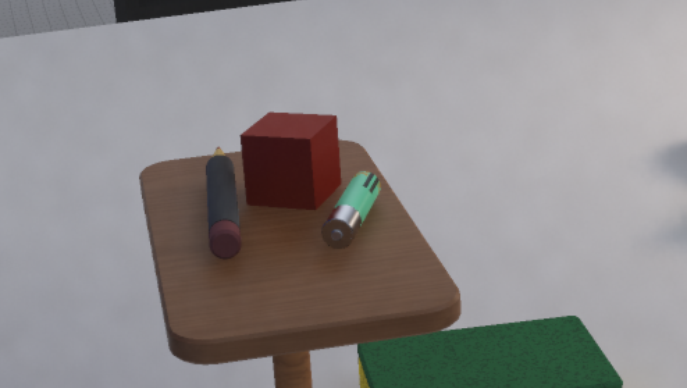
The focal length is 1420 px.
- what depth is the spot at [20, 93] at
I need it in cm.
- 125.6 centimetres
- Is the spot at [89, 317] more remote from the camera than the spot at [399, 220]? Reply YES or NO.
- YES
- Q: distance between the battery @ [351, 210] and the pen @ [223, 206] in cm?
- 4.3 centimetres
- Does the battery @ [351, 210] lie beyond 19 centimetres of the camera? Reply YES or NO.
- YES
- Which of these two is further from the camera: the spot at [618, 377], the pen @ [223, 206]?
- the spot at [618, 377]
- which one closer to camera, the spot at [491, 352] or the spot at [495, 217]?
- the spot at [491, 352]
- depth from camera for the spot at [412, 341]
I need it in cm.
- 67.9 centimetres
